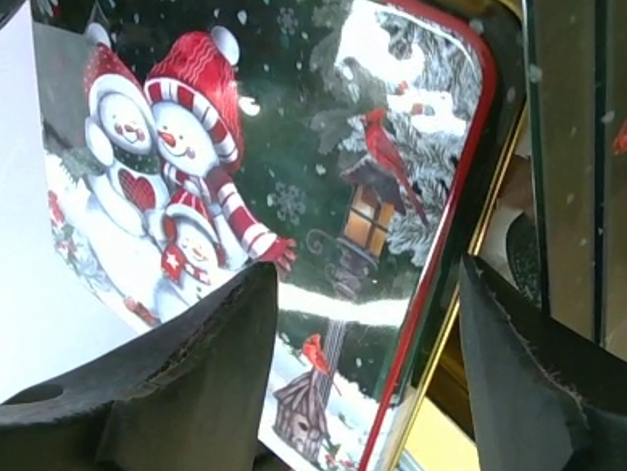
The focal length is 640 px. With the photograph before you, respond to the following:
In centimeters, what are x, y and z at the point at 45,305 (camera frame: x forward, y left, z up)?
(78.1, 30.6, -7.9)

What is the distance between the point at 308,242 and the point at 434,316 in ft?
0.127

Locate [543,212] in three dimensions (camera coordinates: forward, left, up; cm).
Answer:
(9.1, -3.4, 0.3)

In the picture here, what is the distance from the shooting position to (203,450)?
0.095 meters

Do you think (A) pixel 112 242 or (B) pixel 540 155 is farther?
(A) pixel 112 242

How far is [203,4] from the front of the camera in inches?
6.33

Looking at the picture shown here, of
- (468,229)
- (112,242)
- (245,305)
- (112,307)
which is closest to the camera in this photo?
(245,305)

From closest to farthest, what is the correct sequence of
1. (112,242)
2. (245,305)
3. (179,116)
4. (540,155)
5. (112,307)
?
1. (540,155)
2. (245,305)
3. (179,116)
4. (112,242)
5. (112,307)

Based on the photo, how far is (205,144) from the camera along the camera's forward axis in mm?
183

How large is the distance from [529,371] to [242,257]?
123 mm

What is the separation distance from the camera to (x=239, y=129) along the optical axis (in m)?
0.171

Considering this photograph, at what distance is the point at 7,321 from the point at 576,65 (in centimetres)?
79.4

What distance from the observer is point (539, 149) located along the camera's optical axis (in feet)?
0.276

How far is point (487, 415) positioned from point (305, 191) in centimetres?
7.8

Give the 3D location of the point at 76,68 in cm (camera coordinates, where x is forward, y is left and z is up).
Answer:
(21.2, 7.6, 5.4)

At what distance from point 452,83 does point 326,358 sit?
9.3 cm

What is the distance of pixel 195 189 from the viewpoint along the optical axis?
0.640ft

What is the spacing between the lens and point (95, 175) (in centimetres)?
23.2

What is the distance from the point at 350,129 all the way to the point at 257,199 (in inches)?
1.67

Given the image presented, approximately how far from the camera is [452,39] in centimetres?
11.9

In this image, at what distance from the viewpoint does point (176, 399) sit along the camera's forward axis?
0.083 meters

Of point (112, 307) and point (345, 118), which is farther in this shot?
point (112, 307)

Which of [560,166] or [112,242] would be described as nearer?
[560,166]
